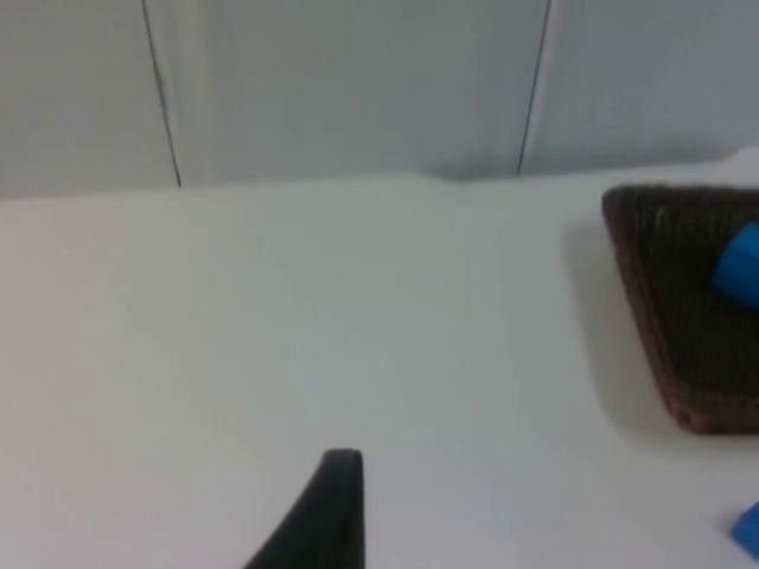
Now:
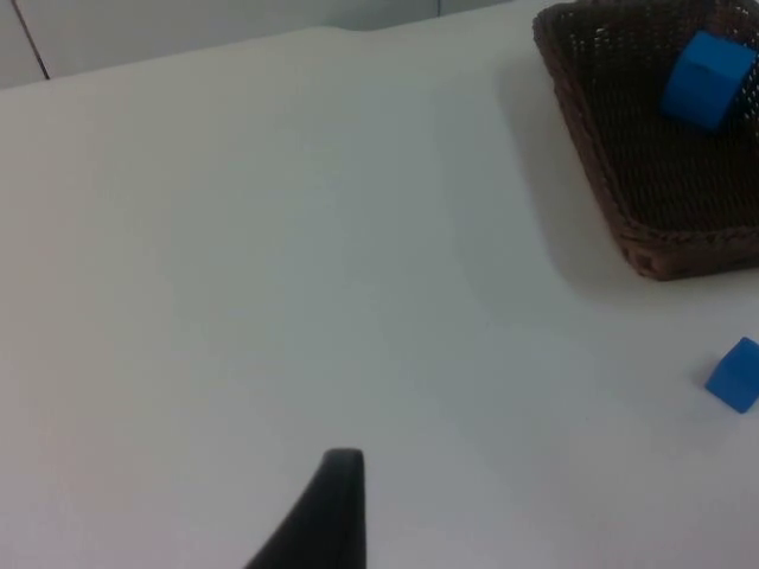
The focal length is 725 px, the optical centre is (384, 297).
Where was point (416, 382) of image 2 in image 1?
[469, 492]
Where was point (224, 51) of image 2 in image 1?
[332, 183]
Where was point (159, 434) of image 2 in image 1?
[240, 502]
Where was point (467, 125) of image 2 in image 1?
[535, 274]
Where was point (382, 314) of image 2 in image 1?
[444, 428]
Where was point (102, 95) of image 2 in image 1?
[225, 206]
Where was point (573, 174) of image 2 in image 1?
[625, 331]
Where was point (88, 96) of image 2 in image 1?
[213, 206]
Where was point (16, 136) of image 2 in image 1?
[149, 231]
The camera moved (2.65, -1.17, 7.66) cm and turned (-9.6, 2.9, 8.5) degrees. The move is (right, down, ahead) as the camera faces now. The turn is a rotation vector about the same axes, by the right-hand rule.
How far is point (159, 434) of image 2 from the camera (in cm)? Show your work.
Same point in image 1: (240, 502)
Lens distortion: small
Without the rotation = (240, 502) rotated by (9.6, -2.9, -8.5) degrees = (230, 398)
Disparity in x = 230 − 159 = 71 px
Pixels from centre = 230 − 384 = -154 px
Depth = (focal length × move right − pixels from centre × move ahead) ÷ disparity = (725 × 2.65 − (-154) × 7.66) ÷ 71 = (1921.25 − (-1179.64)) ÷ 71 = 3100.89 ÷ 71 = 43.7 cm
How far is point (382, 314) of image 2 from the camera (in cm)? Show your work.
Same point in image 1: (444, 428)
Lens distortion: small
Without the rotation = (444, 428) rotated by (9.6, -2.9, -8.5) degrees = (416, 298)
Disparity in x = 416 − 382 = 34 px
Pixels from centre = 416 − 384 = 32 px
Depth = (focal length × move right − pixels from centre × move ahead) ÷ disparity = (725 × 2.65 − 32 × 7.66) ÷ 34 = (1921.25 − 245.12) ÷ 34 = 1676.13 ÷ 34 = 49.3 cm
